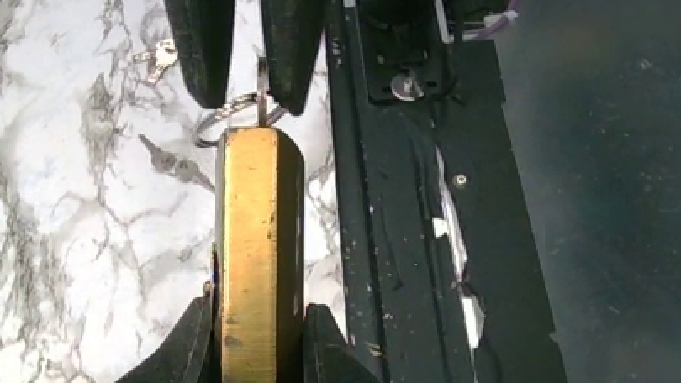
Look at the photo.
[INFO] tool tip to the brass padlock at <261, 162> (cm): 5
